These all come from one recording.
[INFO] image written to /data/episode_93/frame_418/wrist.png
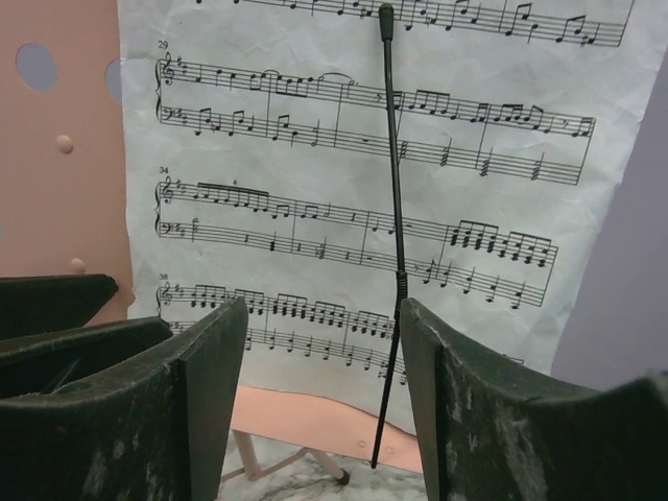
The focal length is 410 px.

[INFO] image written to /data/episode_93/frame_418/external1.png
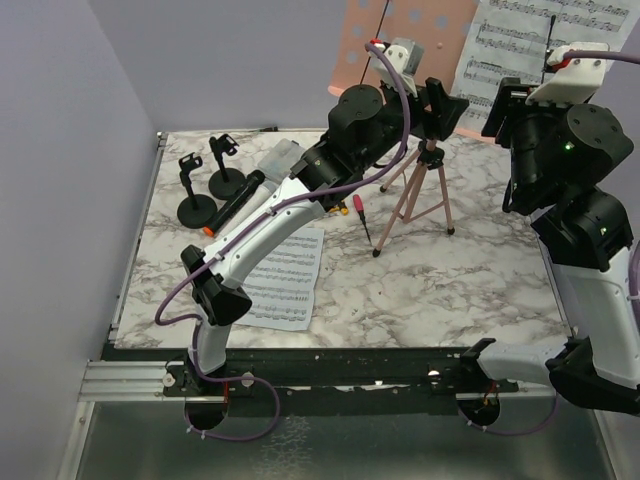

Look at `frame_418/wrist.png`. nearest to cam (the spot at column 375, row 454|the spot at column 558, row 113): The spot at column 558, row 113
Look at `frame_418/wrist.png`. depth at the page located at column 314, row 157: 18.0 centimetres
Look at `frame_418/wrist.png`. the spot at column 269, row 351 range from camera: 21.5 centimetres
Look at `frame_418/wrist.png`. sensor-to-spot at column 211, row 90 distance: 17.8 centimetres
